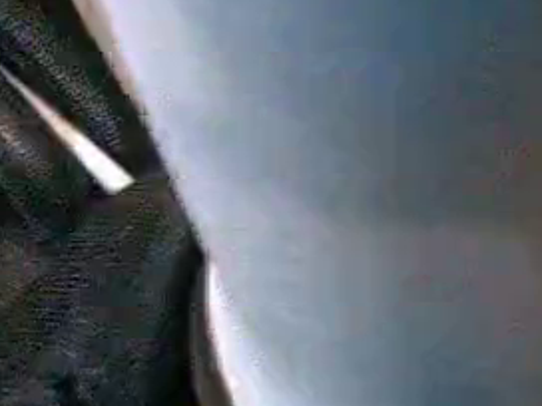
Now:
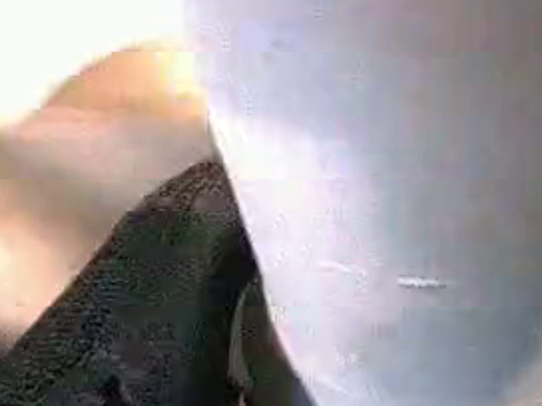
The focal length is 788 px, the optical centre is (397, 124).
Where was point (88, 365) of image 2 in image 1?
on the gripper
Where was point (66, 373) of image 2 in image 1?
on the gripper
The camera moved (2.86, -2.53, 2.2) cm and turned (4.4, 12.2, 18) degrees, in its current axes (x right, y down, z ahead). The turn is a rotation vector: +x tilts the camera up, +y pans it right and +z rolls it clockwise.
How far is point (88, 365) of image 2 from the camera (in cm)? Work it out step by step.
Match in image 1: it moves with the camera, so can't triangulate
Estimated depth ≈ 6.5 cm
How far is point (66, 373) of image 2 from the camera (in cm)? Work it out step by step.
Match in image 1: it moves with the camera, so can't triangulate
Estimated depth ≈ 6.4 cm
